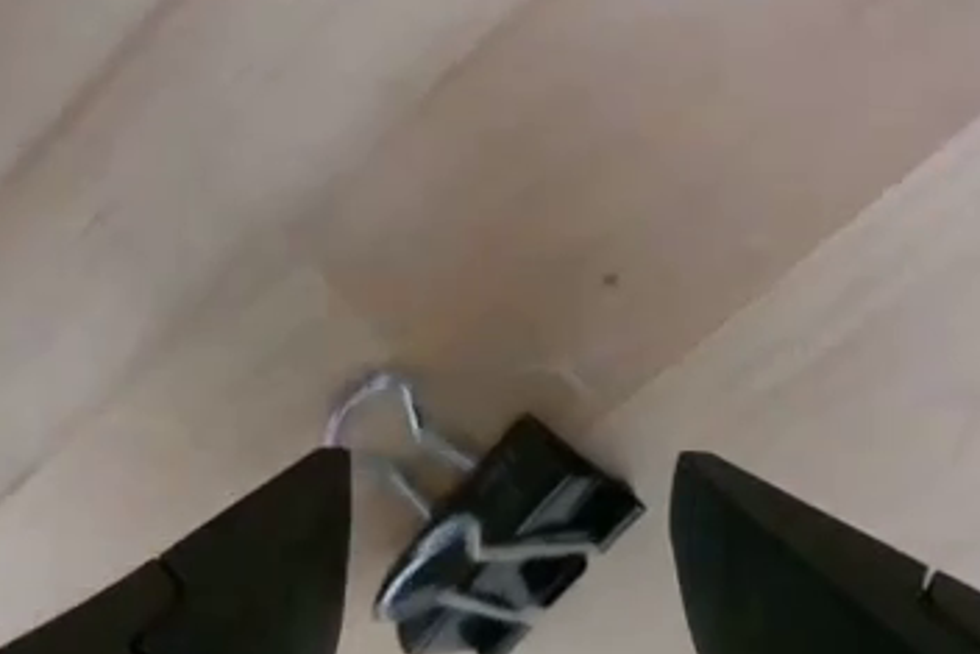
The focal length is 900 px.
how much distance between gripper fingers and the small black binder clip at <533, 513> 0.009 m
